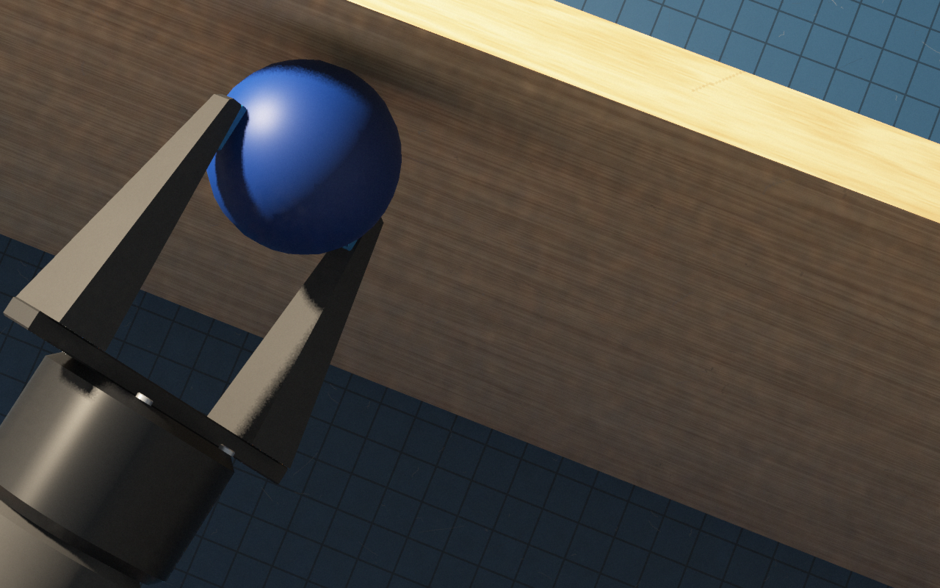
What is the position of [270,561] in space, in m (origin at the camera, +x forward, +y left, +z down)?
(1.350, 0.131, 0.176)

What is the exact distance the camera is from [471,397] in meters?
1.247

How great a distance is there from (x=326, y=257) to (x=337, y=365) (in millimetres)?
750

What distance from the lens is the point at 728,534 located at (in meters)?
1.344

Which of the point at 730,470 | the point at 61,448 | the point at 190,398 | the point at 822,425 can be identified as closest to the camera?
the point at 61,448

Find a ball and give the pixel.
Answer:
(307,158)

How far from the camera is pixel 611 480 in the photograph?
4.440 feet

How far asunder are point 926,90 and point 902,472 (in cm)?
54.9

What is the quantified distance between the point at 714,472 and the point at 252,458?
58.1 centimetres

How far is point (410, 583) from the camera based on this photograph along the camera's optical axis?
134.4 cm

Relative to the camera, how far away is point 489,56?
0.546 m

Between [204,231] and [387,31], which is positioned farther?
[204,231]

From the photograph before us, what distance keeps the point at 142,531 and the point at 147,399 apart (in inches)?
1.45

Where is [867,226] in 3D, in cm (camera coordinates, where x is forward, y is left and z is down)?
(56.1, -10.9, -1.8)

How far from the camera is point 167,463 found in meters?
0.561

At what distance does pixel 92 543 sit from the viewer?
55.3 centimetres

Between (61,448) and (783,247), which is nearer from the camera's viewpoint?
(61,448)

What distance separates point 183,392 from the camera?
1.374m
